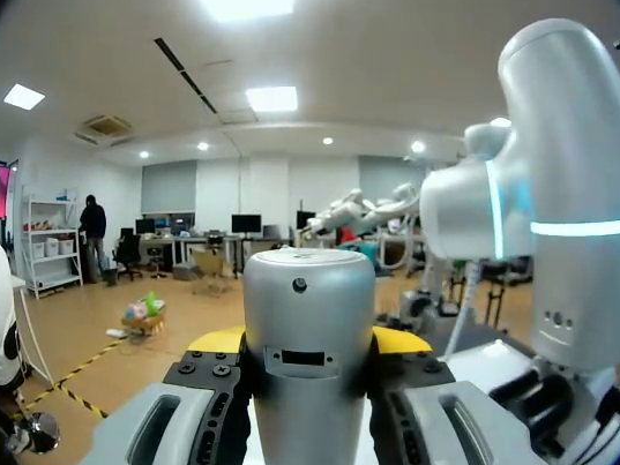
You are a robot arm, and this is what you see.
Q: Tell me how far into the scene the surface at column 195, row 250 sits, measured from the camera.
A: around 3.24 meters
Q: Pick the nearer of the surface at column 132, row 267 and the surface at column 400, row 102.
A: the surface at column 400, row 102
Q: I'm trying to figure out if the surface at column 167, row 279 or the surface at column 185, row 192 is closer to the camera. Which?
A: the surface at column 167, row 279
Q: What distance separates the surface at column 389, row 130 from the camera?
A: around 3.65 meters
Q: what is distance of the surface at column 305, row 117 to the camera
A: around 3.41 meters
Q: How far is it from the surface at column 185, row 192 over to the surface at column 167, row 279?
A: around 1.86 meters
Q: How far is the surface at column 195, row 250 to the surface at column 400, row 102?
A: around 3.51 meters
